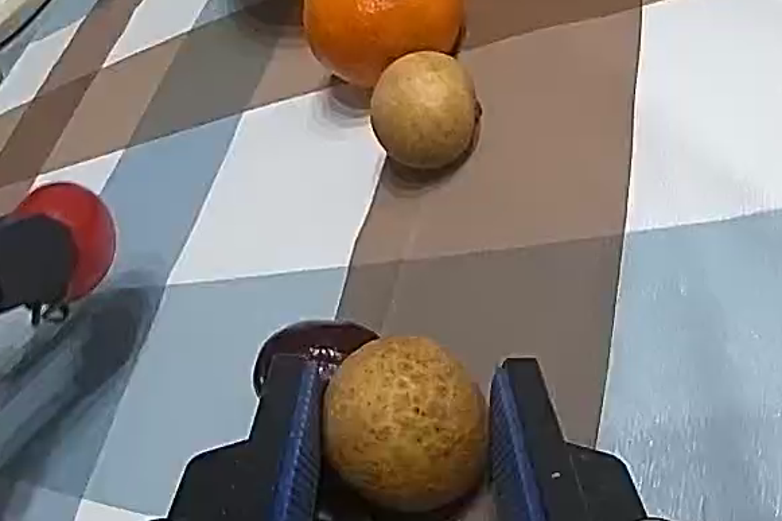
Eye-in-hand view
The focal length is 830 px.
> After a horizontal flip of the image, would the small brown fruit at <427, 108> sit on the left side of the tomato at <67, 205>?
yes
> In standard pixel coordinates, does the tomato at <67, 205> have a larger x-coordinate than the small brown fruit at <427, 108>?
no
